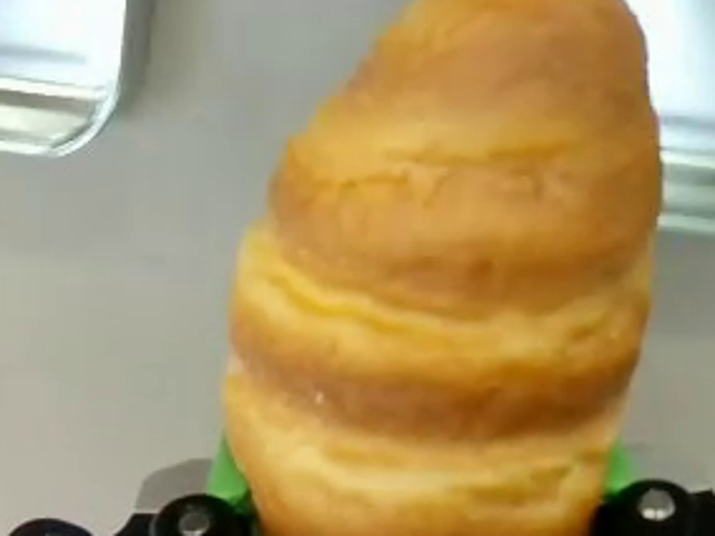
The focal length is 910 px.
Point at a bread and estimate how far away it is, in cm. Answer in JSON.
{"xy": [444, 275], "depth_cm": 10.1}
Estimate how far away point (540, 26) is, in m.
0.10
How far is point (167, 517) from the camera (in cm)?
10.6
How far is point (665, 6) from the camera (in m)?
0.33
